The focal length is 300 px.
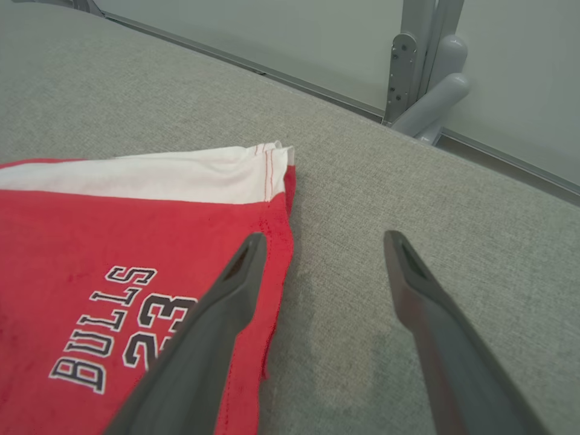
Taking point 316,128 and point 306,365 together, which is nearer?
point 306,365

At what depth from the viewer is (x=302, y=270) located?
14.1cm

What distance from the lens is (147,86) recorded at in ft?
0.750

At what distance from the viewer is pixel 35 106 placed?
0.777 feet

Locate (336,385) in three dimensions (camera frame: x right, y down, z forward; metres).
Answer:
(0.019, 0.067, 0.117)

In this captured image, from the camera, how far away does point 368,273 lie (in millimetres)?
135

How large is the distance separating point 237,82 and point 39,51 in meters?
0.203

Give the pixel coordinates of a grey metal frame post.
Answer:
[418,66]

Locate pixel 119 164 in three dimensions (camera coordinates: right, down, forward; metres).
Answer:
(-0.106, -0.033, 0.191)

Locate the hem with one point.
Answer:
(283, 241)

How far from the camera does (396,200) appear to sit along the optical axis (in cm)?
15.8

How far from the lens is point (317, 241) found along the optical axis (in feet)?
0.486

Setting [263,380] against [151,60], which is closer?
[263,380]

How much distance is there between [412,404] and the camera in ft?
0.358

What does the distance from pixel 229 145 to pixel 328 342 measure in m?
0.130

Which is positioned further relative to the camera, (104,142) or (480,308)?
(104,142)

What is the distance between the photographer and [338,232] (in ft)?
0.490
